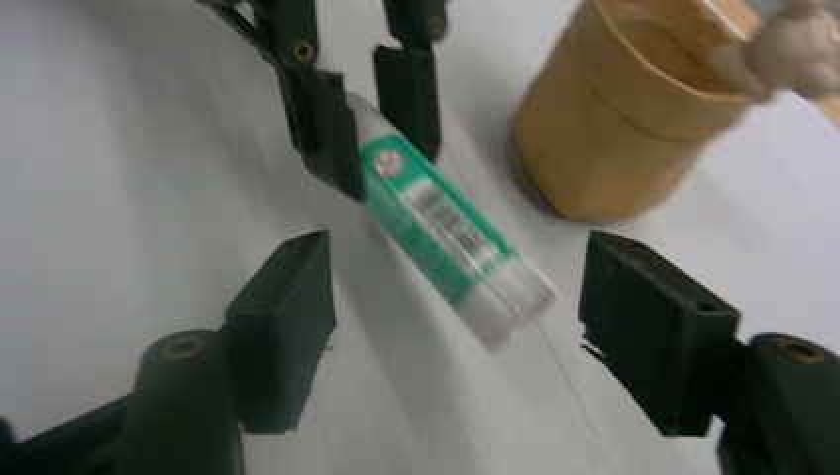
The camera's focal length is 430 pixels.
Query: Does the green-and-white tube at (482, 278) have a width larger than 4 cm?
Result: No
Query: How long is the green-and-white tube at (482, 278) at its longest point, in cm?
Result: 7.0 cm
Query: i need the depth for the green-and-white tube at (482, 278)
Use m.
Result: 0.114 m
